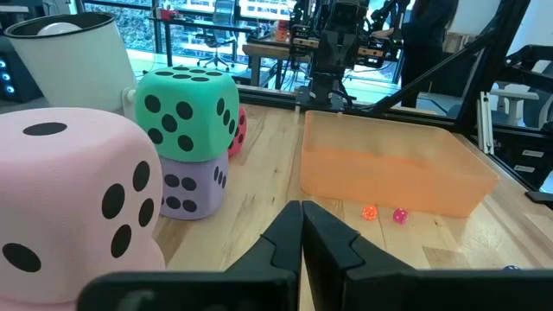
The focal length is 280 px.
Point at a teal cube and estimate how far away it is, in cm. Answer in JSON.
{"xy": [187, 103], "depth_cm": 24.7}
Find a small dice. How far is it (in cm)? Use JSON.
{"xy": [400, 212], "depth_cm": 35.9}
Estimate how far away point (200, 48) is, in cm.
441.7
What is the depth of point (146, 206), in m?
0.170
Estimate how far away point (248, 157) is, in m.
0.476
